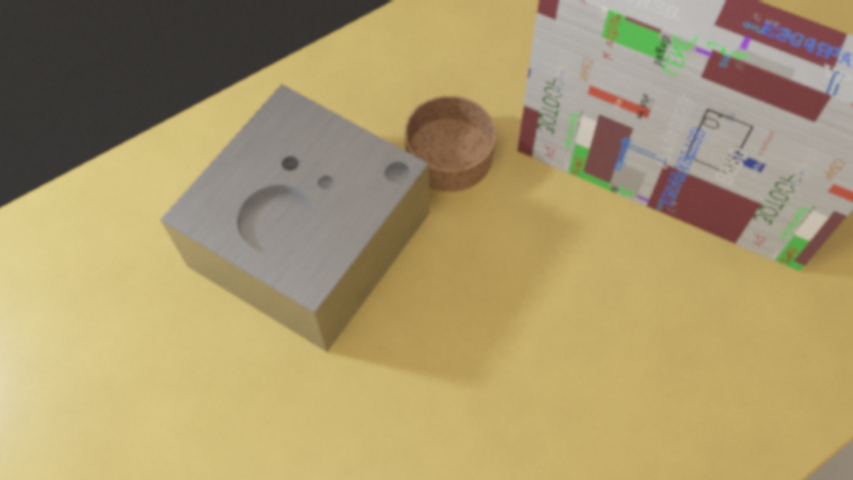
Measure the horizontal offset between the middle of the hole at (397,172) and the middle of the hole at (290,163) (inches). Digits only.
3
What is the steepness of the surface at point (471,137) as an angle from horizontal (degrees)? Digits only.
1
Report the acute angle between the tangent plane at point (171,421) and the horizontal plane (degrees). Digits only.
0
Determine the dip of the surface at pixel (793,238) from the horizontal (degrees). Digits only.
90
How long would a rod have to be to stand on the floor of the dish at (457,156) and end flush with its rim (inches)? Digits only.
1
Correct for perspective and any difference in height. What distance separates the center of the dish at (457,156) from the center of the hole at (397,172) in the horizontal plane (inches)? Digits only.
3
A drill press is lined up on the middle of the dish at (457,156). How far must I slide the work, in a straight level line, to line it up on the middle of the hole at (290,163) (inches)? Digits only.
5
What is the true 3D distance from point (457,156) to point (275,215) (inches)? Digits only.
7
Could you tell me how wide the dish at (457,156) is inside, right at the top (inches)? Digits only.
3
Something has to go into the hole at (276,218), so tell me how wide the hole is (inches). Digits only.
2
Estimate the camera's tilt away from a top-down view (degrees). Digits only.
28
